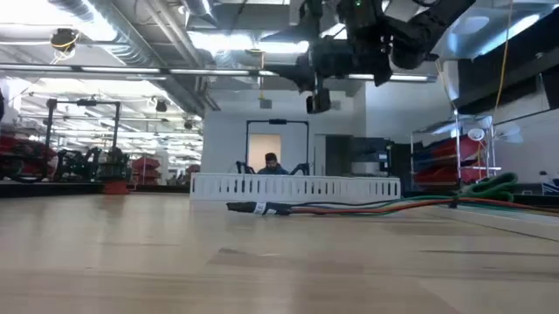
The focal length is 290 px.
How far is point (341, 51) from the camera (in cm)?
44.3
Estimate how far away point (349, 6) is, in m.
0.484
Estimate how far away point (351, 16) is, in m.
0.481
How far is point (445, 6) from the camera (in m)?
0.438
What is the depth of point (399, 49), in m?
0.447
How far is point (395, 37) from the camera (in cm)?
44.3
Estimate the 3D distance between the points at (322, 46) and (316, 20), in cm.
4.1
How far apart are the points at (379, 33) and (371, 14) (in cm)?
3.5
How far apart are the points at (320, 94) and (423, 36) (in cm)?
17.6
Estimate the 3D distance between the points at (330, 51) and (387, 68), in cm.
10.9
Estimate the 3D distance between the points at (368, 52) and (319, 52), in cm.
8.1
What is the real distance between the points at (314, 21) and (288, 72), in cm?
8.9
